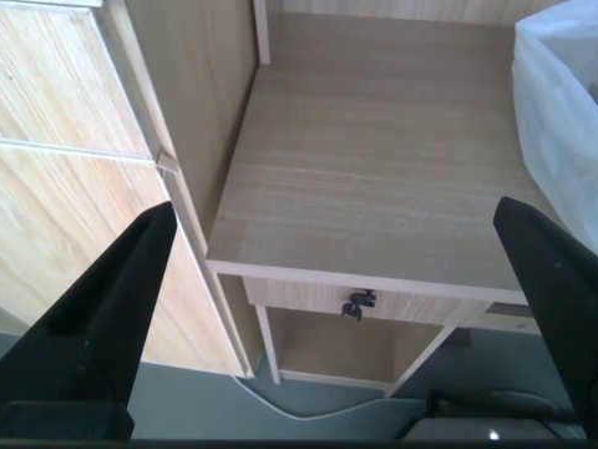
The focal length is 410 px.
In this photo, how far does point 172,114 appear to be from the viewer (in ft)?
1.096

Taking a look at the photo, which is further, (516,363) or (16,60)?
(516,363)

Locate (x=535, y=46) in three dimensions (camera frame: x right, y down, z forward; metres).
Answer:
(0.251, -0.189, 0.441)

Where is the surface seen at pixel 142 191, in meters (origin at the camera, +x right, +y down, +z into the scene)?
(-0.141, -0.030, 0.370)

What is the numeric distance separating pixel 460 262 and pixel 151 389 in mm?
864

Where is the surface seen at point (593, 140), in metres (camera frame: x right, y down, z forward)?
(0.266, -0.076, 0.373)

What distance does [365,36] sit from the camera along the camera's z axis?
0.630m

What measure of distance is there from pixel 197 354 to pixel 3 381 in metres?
0.832

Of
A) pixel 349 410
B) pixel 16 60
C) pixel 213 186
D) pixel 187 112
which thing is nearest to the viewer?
pixel 16 60

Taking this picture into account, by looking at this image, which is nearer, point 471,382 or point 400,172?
point 400,172

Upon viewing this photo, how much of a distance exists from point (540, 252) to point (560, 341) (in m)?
0.022

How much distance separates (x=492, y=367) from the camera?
3.388 feet

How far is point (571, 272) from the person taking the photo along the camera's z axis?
95 mm

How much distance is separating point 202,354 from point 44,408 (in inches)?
32.63

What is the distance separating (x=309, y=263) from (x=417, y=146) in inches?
8.29

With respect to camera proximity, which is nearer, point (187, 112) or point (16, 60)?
point (16, 60)

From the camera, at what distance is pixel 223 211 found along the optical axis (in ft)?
1.441

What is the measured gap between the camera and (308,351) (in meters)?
0.921

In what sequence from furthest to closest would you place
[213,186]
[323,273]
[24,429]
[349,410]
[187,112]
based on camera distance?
[349,410] → [213,186] → [323,273] → [187,112] → [24,429]

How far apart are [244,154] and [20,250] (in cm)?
32.1

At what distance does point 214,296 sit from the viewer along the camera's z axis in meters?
0.558

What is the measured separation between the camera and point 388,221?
43.5 cm

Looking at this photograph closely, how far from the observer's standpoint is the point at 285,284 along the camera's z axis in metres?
0.461
